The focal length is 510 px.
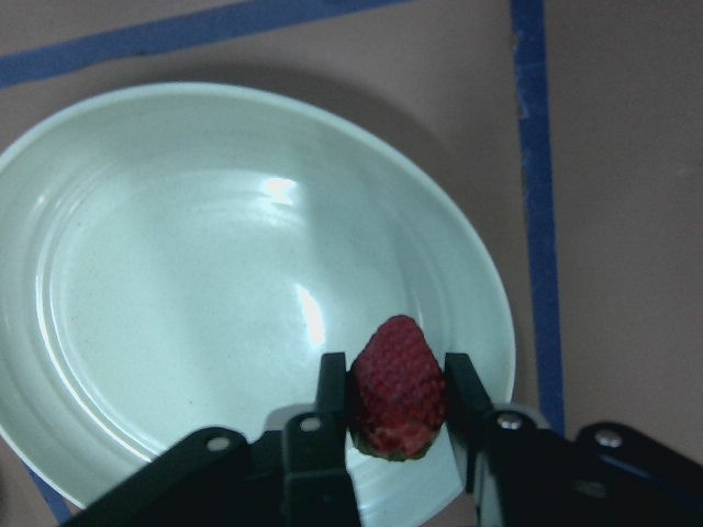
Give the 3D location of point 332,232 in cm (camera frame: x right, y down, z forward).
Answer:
(-1.0, -1.0, 17.8)

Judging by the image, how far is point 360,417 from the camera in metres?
0.132

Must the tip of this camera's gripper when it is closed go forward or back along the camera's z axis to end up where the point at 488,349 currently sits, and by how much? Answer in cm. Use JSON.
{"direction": "forward", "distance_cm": 1.9}

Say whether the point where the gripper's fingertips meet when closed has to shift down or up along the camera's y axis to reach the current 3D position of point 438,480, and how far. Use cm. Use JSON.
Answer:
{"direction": "down", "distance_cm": 4.9}

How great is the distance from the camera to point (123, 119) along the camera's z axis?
15.6 cm

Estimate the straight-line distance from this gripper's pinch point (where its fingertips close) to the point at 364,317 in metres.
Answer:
0.038

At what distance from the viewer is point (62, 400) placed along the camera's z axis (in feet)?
0.686

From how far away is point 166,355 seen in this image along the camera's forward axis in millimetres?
204

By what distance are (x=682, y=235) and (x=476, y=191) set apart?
0.241 feet

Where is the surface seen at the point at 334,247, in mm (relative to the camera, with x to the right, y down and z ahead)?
(-9, -5, 181)

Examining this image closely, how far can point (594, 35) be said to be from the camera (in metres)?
0.153

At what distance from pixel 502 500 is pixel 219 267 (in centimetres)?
13.6

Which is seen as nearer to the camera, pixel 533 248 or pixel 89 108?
pixel 89 108

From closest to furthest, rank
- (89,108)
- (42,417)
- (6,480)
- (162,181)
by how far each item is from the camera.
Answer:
(89,108) < (162,181) < (42,417) < (6,480)

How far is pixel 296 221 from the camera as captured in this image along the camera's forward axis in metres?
0.178

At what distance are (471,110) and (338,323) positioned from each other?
0.292 ft

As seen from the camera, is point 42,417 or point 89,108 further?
point 42,417

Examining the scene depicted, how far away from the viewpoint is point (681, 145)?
0.165 m

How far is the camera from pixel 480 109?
163mm

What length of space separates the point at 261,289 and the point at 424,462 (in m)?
0.096

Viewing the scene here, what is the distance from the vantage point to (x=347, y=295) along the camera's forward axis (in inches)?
7.42

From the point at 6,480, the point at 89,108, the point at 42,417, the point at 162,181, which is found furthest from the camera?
the point at 6,480

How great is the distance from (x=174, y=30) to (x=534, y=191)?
12.7 cm

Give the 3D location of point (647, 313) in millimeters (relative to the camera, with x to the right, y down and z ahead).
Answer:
(106, 19, 190)

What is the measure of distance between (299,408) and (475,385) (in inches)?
1.77

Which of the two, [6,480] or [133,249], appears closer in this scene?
[133,249]

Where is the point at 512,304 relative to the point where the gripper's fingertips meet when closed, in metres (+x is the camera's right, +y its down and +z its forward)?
(0.045, -0.023, 0.032)
